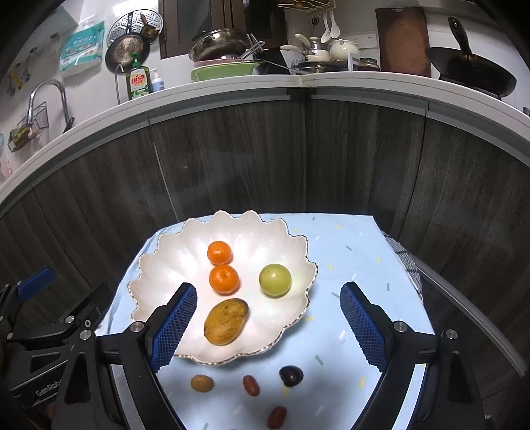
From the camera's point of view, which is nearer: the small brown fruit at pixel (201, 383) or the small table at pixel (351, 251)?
The small brown fruit.
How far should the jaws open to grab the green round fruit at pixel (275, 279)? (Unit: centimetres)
4.8 centimetres.
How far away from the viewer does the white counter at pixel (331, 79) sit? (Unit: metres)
0.385 metres.
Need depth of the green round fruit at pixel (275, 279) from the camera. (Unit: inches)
11.0 inches.
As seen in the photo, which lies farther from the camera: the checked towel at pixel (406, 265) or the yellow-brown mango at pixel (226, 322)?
The checked towel.
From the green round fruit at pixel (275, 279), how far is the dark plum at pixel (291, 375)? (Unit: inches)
5.3 inches.
